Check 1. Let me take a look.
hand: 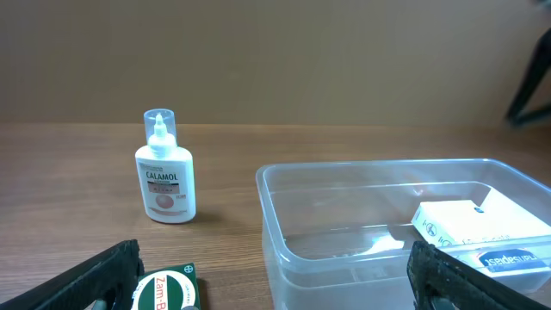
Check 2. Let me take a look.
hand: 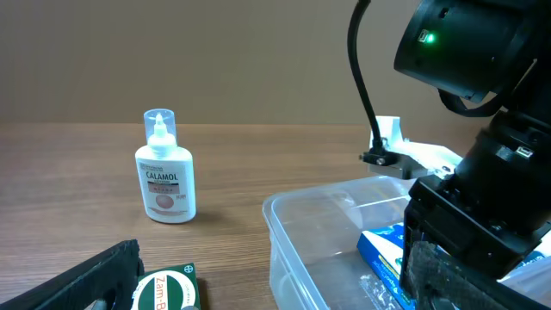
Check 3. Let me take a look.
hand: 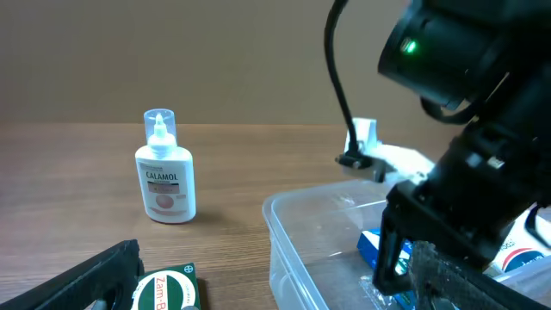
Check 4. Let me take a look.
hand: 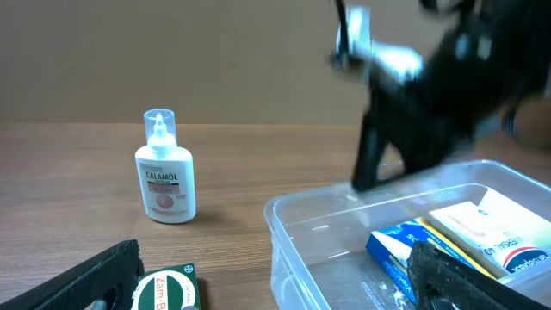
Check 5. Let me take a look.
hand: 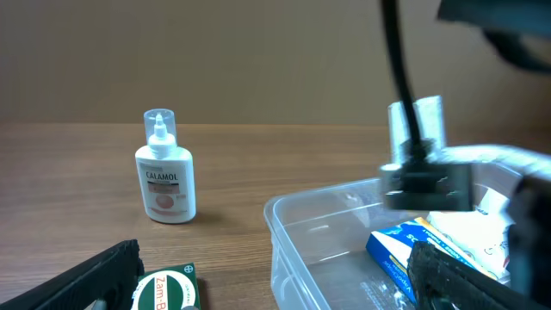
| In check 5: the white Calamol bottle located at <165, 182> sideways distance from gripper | left: 12.1 centimeters |
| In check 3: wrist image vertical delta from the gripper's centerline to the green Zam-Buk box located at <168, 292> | down: 13.6 centimeters |
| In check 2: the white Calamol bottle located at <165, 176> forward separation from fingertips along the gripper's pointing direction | 19.2 centimeters |
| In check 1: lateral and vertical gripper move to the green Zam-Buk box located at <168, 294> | left: 9.0 centimeters and down: 13.6 centimeters |
